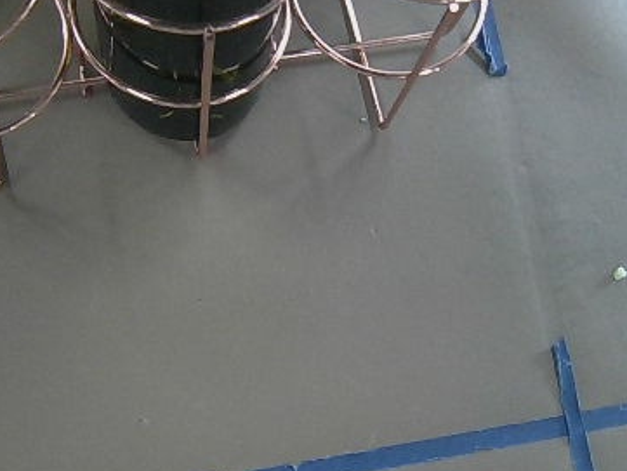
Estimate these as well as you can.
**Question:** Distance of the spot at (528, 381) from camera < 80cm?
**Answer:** Yes.

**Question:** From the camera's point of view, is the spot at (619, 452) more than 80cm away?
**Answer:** No.

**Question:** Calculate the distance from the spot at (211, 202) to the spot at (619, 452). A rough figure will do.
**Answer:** Approx. 22cm.

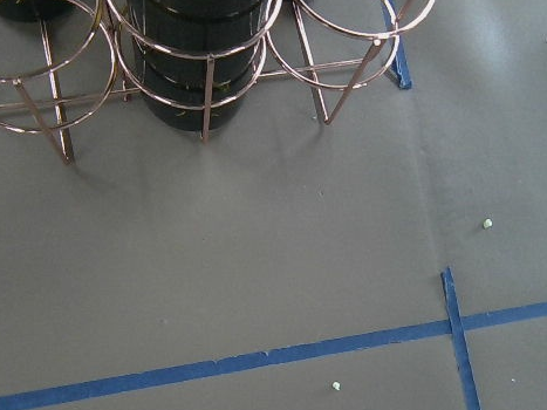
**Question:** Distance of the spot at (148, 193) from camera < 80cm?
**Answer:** Yes.

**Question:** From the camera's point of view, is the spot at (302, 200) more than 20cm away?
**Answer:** Yes.

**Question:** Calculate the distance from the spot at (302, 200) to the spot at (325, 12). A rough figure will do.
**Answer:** Approx. 15cm.

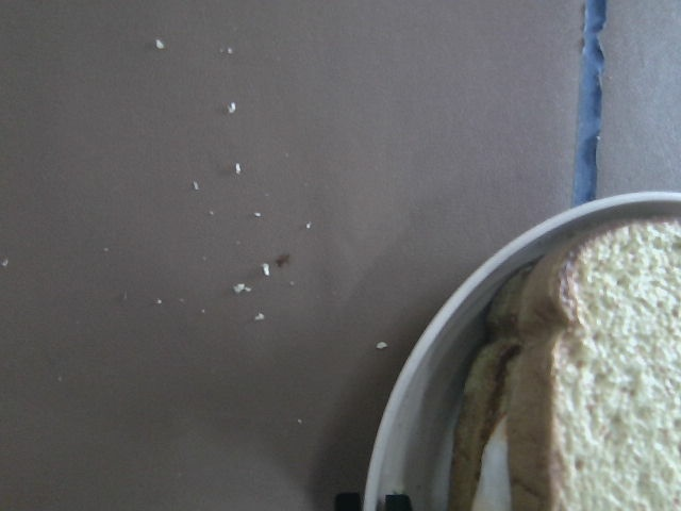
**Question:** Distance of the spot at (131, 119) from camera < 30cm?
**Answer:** Yes.

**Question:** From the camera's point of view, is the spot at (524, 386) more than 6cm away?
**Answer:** Yes.

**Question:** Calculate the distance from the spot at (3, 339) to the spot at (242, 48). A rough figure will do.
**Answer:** Approx. 11cm.

